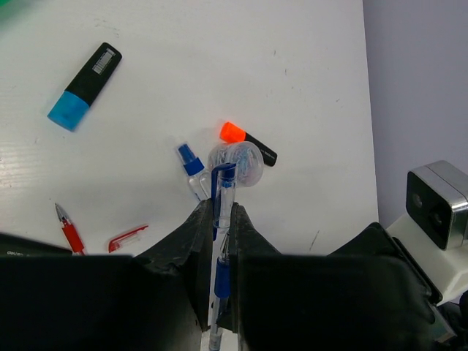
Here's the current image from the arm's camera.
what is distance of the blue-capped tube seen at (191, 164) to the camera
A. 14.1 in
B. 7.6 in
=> A
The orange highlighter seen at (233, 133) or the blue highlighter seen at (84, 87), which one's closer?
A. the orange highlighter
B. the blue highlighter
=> B
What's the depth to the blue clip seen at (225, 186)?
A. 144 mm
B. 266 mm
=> A
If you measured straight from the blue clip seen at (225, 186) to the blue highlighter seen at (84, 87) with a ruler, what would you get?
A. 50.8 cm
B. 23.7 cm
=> B
